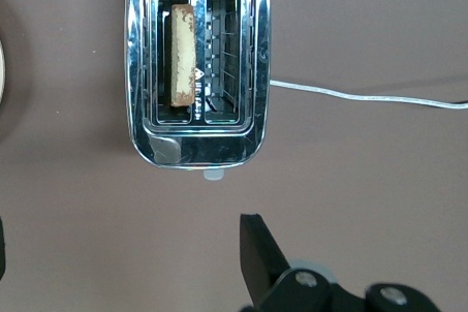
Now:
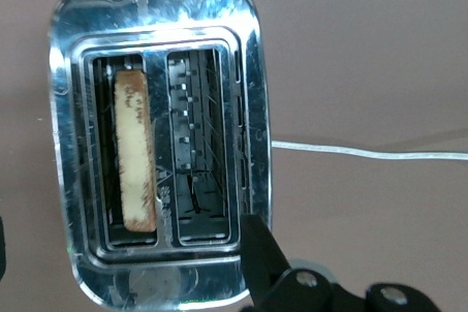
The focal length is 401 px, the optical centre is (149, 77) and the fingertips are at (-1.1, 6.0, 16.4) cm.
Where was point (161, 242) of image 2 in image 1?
[193, 120]
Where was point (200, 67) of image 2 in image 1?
[221, 15]
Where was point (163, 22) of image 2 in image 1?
out of view
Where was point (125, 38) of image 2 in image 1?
out of view
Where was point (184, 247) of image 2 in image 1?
[207, 124]
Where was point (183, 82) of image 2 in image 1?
[210, 23]
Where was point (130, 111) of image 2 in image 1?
[185, 24]
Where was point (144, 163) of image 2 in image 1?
[192, 55]
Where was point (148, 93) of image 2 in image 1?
[194, 17]
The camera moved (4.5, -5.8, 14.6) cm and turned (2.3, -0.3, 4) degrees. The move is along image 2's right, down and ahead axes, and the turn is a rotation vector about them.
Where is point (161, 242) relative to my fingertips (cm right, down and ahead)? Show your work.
Match in image 1: (193, 120)
Lens distortion: small
Without the rotation = (193, 120) rotated by (-2.3, 0.3, -4) degrees = (199, 133)
Disparity in y = 133 − 242 = -109 px
Pixels from centre = 133 − 77 = 56 px
Depth = (focal length × move down − pixels from centre × move ahead) / disparity = (401 × (-5.8) − 56 × 14.6) / (-109) = (-2325.8 − 817.6) / (-109) = -3143.4 / (-109) = 28.8 cm
Right of the camera = (x − centre x) × depth / focal length = (161 − 149) × 28.8 / 401 = 0.9 cm
Down from the camera = (y − centre y) × depth / focal length = (242 − 77) × 28.8 / 401 = 11.9 cm
From the fingertips = (right, down, depth) − fingertips = (0.9, 11.9, 28.8) − (-1.1, 6.0, 16.4) = (2.0, 5.9, 12.4) cm
Between the fingers? no
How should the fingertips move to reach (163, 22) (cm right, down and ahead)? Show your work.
Match in image 1: out of view, so can't triangulate
Depth ≈ 27.5 cm
Right of the camera = (x − centre x) × depth / focal length = (163 − 149) × 27.5 / 401 = 1.0 cm
Down from the camera = (y − centre y) × depth / focal length = (22 − 77) × 27.5 / 401 = -3.8 cm
From the fingertips = (right, down, depth) − fingertips = (1.0, -3.8, 27.5) − (-1.1, 6.0, 16.4) = (2.1, -9.8, 11.1) cm
Between the fingers? no
